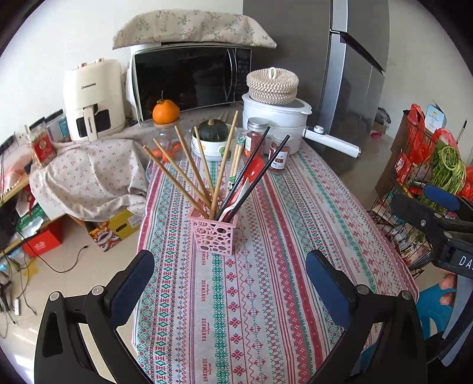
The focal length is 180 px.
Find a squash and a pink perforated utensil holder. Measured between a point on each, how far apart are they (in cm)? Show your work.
Squash: at (214, 130), depth ≈ 50.5 cm
Pink perforated utensil holder: at (212, 236), depth ≈ 29.6 cm
Offset across the image ≈ 26.6 cm
Depth offset = 50.5 - 29.6 = 20.9 cm
Total distance = √(offset across the image² + depth offset²) = √(26.6² + 20.9²) = 33.8 cm
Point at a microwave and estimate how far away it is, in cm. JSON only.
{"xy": [196, 75], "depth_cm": 51.4}
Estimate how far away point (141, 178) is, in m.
0.609
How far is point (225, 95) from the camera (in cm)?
63.4
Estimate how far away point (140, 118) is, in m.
0.508
